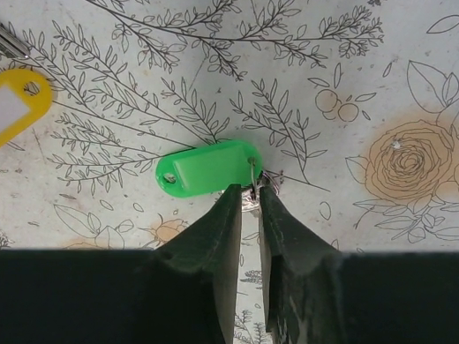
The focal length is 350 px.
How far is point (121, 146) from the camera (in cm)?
15.2
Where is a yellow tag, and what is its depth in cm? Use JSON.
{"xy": [15, 99], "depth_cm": 13.3}
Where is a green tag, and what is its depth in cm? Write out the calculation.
Position in the image: (206, 169)
Edges: (156, 178), (260, 159)
Size in pixels = √((260 - 156)² + (178 - 159)²) = 106 px
Actual size ≈ 4.8 cm
Depth = focal length · actual size / size in pixels = 350 · 4.8 / 106 = 15.8 cm
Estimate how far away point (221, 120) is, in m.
0.144
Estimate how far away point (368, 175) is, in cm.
15.3
